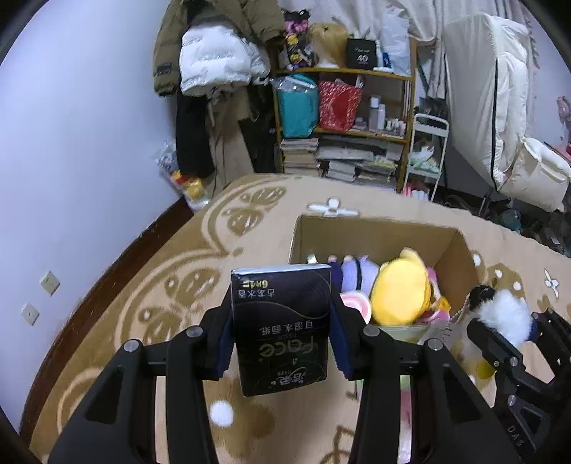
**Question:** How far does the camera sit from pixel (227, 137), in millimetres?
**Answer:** 1041 millimetres.

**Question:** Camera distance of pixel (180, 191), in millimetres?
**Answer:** 1264 millimetres.

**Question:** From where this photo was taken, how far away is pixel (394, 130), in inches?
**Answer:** 37.5 inches.

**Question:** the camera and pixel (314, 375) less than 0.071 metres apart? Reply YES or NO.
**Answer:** NO.

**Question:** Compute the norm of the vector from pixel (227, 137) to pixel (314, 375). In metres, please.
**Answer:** 1.144 metres.

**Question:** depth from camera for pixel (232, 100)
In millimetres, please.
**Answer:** 945 millimetres.

